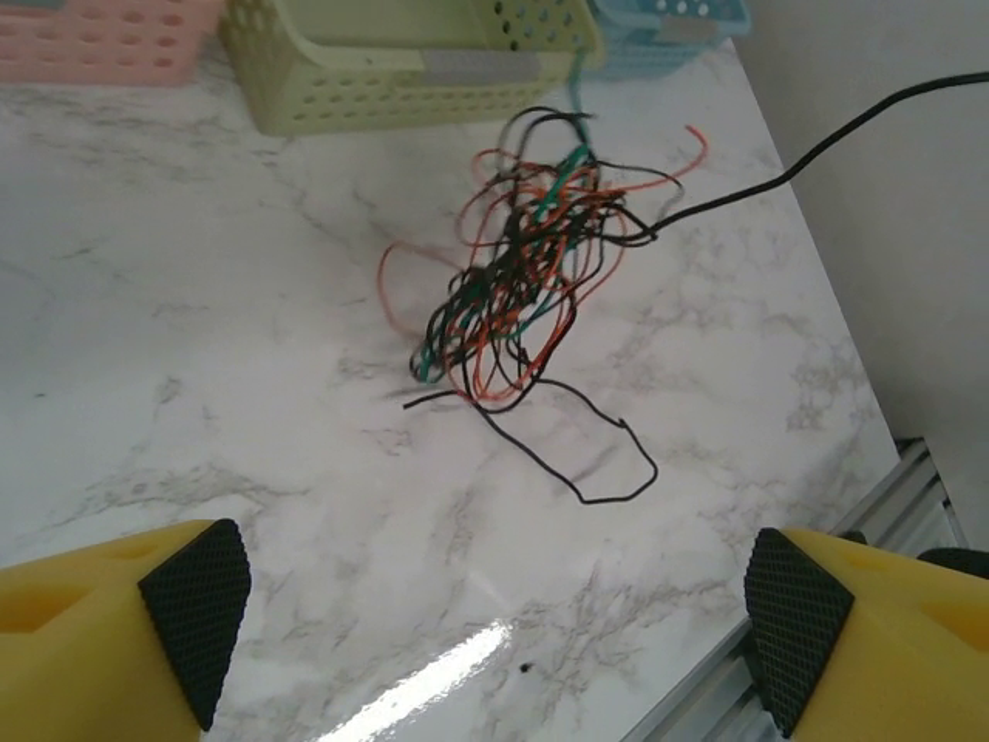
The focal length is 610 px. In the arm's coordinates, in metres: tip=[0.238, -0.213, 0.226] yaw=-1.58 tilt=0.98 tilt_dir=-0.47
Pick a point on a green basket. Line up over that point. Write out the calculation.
Green basket: pixel (325, 65)
Where the gripper would land: (229, 565)
Gap right in the image ≈ -0.007 m, after correcting for the viewing angle (in raw pixels, the point is right of the landing spot)
Gap up in the image ≈ 0.205 m
Image right, in the arm's axes = (cos(yaw), sin(yaw)) = (cos(-1.58), sin(-1.58)) = (-0.009, -1.000)
Image up, in the arm's axes = (-sin(yaw), cos(yaw)) = (1.000, -0.009)
Move = gap right × image right + gap up × image up = -0.007 × (-0.009, -1.000) + 0.205 × (1.000, -0.009) = (0.205, 0.005) m
Goal = tip + move = (0.238, -0.213) + (0.205, 0.005) = (0.443, -0.208) m
Length of the move = √(0.205² + 0.005²) = 0.205 m
Lined up already (within 0.02 m)? 0.205 ≥ 0.02, so no
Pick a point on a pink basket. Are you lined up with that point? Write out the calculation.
Pink basket: pixel (101, 42)
Where the gripper would land: (229, 565)
Gap right in the image ≈ -0.090 m
Gap up in the image ≈ 0.207 m
Image right, in the arm's axes = (cos(yaw), sin(yaw)) = (cos(-1.58), sin(-1.58)) = (-0.009, -1.000)
Image up, in the arm's axes = (-sin(yaw), cos(yaw)) = (1.000, -0.009)
Move = gap right × image right + gap up × image up = -0.090 × (-0.009, -1.000) + 0.207 × (1.000, -0.009) = (0.208, 0.088) m
Goal = tip + move = (0.238, -0.213) + (0.208, 0.088) = (0.446, -0.125) m
Length of the move = √(0.208² + 0.088²) = 0.226 m
Lined up (within 0.02 m)? 0.226 ≥ 0.02, so no
